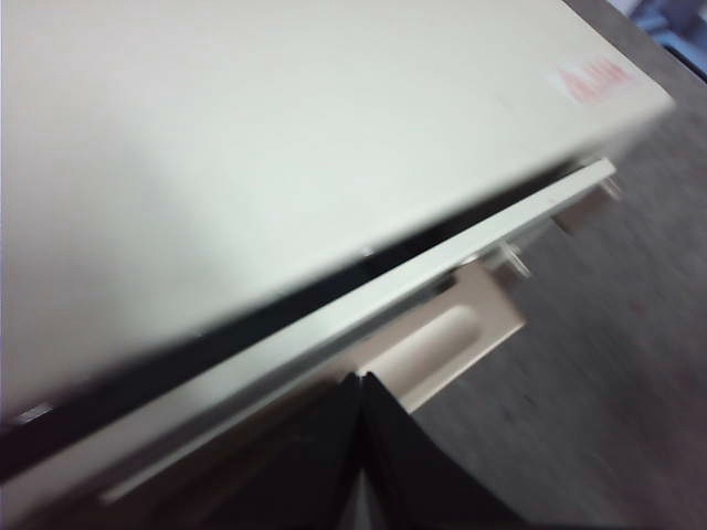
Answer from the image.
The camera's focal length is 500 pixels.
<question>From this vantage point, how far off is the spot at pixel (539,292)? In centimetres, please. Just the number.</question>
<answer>42.1</answer>
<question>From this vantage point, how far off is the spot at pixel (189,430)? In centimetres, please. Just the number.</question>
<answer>10.1</answer>
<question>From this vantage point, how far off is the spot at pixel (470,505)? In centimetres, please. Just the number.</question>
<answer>6.8</answer>
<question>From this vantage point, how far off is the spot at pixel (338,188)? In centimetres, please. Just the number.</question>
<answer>13.5</answer>
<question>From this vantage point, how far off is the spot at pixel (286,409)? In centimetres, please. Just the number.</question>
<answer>11.9</answer>
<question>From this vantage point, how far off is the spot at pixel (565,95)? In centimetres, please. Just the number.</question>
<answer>19.3</answer>
